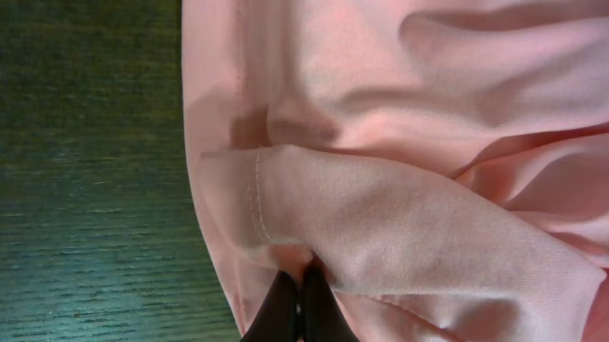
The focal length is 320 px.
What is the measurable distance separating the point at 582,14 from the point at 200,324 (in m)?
0.163

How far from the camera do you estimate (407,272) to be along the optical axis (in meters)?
0.093

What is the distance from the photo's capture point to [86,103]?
0.091 metres

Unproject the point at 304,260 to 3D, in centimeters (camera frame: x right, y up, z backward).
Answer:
(0.0, -2.6, -9.2)

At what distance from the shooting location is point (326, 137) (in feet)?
0.307

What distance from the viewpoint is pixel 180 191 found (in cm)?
9.7

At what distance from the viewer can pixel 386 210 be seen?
0.091 metres

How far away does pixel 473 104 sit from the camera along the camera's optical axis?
0.333 ft

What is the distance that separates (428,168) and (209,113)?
72 millimetres

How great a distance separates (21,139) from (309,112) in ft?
0.274

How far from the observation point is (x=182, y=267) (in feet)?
0.330

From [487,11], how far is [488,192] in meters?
0.059

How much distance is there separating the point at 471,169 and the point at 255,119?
7.5 centimetres

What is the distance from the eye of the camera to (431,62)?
9.8cm

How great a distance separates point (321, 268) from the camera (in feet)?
0.293

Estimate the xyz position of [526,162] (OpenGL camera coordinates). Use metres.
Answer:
(0.077, 0.003, -0.108)

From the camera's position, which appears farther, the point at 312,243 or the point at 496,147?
the point at 496,147

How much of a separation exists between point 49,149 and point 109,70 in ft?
0.096

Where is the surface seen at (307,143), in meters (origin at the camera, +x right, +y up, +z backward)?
(0.001, 0.008, -0.095)
